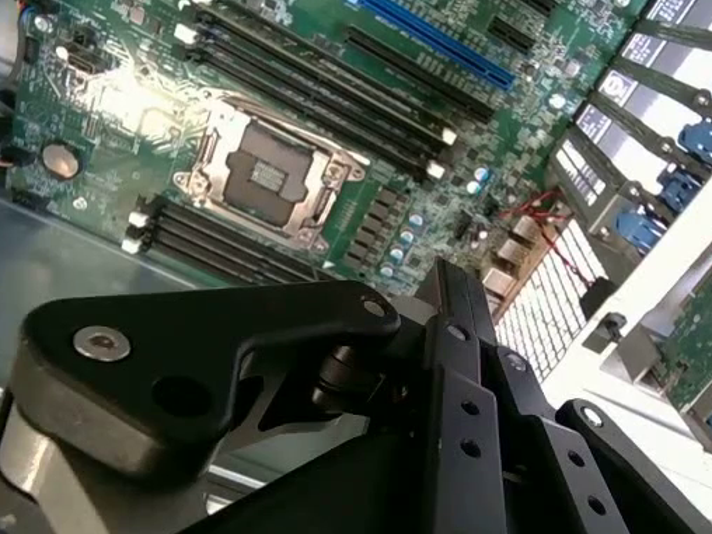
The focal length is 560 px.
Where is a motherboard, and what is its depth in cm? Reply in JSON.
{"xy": [252, 131], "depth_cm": 32.3}
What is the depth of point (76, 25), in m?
0.297
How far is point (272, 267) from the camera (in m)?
0.367
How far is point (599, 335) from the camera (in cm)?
22.0
